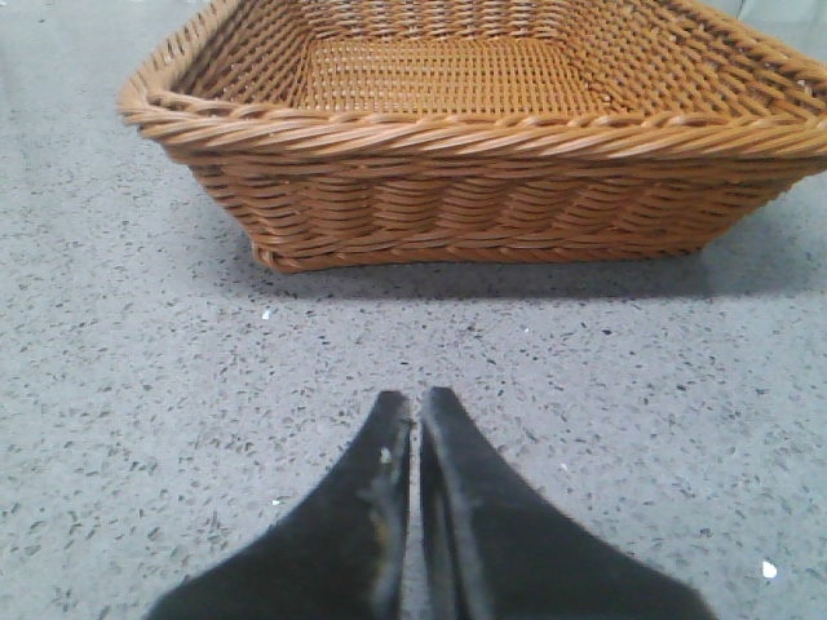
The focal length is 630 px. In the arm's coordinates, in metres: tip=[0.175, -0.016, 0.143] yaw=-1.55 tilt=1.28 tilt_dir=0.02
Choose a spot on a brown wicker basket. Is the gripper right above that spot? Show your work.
Brown wicker basket: at (491, 194)
Where the gripper would land: (400, 580)
Error right in the image ≈ 0.025 m
Error up in the image ≈ 0.106 m
Image right, in the arm's axes = (cos(yaw), sin(yaw)) = (cos(-1.55), sin(-1.55)) = (0.021, -1.000)
Image up, in the arm's axes = (-sin(yaw), cos(yaw)) = (1.000, 0.021)
Move = error right × image right + error up × image up = 0.025 × (0.021, -1.000) + 0.106 × (1.000, 0.021) = (0.107, -0.023) m
New position = tip + move = (0.175, -0.016) + (0.107, -0.023) = (0.282, -0.039) m
Distance to move = √(0.107² + (-0.023)²) = 0.109 m
Lined up (within 0.02 m)? 0.109 ≥ 0.02, so no
